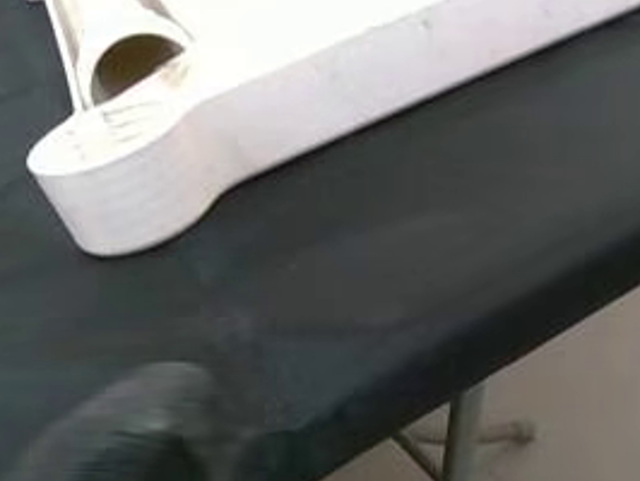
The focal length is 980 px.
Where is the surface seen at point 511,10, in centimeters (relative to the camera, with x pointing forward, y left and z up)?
(37.8, -7.5, 8.9)

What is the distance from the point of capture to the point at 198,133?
0.343 meters

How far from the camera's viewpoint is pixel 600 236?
0.273 meters

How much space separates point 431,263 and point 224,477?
0.193 metres

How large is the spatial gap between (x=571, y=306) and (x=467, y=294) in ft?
0.100

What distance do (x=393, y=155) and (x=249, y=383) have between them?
0.391ft

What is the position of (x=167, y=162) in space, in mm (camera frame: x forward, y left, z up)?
(335, 49, 25)

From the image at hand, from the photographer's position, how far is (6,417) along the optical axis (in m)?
0.280

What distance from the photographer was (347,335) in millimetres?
268

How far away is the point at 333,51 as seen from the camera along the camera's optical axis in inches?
14.02

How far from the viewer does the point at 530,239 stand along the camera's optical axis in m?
0.280

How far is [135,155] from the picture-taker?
325 millimetres

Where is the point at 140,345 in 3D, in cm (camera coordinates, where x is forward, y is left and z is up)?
(29.2, 5.1, -3.1)

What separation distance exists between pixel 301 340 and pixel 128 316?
6.4cm

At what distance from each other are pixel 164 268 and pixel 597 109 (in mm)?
157

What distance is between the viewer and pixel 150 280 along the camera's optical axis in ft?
1.063

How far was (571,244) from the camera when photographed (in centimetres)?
27.4
